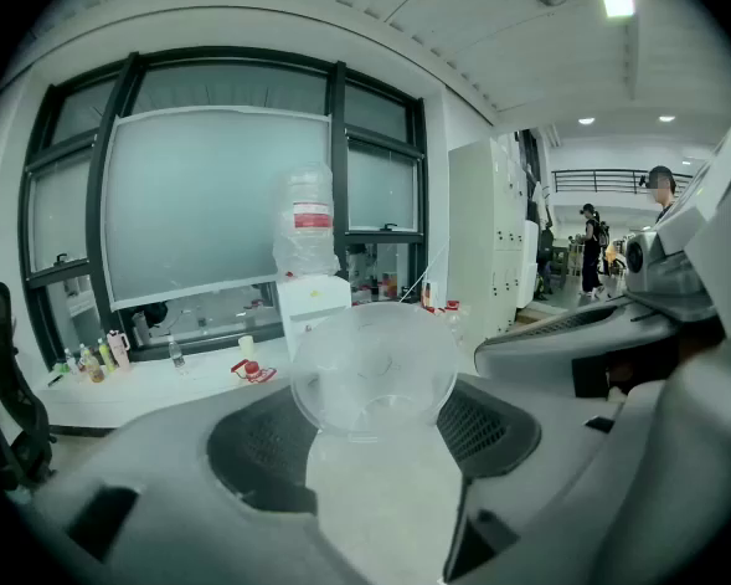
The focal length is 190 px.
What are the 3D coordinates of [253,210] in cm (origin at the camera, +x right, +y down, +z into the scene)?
(-72.4, -51.7, 105.3)

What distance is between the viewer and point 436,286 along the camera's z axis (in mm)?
1581

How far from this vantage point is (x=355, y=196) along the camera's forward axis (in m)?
1.363

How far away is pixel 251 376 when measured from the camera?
722 millimetres

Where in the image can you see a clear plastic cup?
(375, 367)

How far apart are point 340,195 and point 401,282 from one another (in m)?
1.194

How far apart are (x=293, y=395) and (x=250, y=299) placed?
4.789ft

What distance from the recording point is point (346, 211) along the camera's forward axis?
129.8 cm

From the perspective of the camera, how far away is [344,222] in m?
1.310

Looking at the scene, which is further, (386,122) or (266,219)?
(386,122)

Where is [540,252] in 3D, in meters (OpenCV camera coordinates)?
(2.505, -0.550, 2.020)

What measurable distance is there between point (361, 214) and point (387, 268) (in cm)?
79.0

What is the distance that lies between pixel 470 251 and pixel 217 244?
182.6cm

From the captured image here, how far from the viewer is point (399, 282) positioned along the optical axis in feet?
6.968

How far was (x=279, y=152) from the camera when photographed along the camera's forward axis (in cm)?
102.6

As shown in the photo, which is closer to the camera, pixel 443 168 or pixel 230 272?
pixel 230 272

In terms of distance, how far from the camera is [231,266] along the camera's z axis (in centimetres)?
106.2

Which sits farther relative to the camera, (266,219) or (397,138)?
(397,138)
